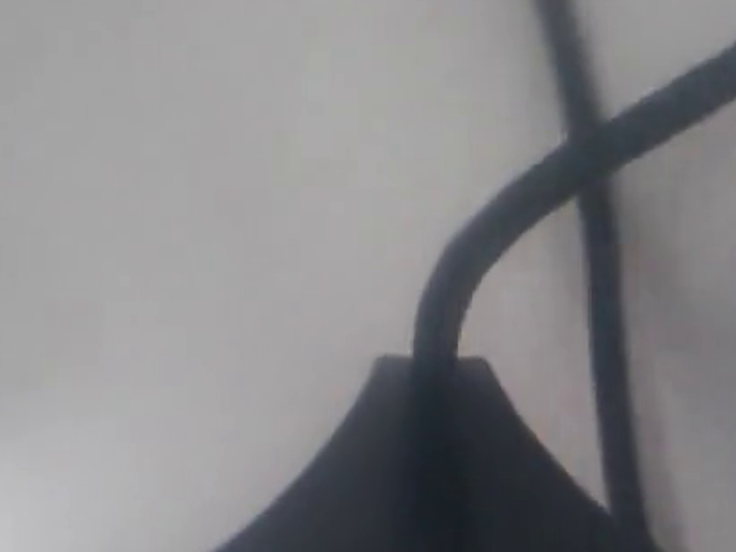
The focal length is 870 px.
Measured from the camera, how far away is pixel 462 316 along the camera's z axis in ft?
0.644

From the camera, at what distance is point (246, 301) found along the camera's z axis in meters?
0.241

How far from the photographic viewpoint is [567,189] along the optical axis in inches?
6.76

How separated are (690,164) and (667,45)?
0.022 metres

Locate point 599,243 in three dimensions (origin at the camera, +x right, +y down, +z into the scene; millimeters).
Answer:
(46, -6, 171)

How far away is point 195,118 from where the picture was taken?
0.240 m

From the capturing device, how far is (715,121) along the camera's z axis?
0.151 meters

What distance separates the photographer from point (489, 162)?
7.23 inches

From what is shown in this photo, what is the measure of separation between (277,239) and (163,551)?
115mm

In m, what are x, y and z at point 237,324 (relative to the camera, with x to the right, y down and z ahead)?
(-0.035, 0.013, 0.245)

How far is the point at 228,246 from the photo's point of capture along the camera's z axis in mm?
242

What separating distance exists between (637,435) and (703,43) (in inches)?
3.04

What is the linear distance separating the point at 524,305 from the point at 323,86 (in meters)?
0.072

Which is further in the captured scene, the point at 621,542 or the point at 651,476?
the point at 651,476

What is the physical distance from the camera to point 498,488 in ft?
0.270

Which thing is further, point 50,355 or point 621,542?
point 50,355

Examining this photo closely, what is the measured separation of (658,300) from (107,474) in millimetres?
200

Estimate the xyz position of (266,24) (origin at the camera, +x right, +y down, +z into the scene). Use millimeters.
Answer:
(-25, -63, 217)

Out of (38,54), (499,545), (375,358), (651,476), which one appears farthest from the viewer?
(38,54)

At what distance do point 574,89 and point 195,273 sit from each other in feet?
0.420

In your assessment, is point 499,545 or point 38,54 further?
point 38,54

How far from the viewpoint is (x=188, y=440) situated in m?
0.269

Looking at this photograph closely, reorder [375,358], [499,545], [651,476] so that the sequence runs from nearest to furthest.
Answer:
[499,545], [651,476], [375,358]
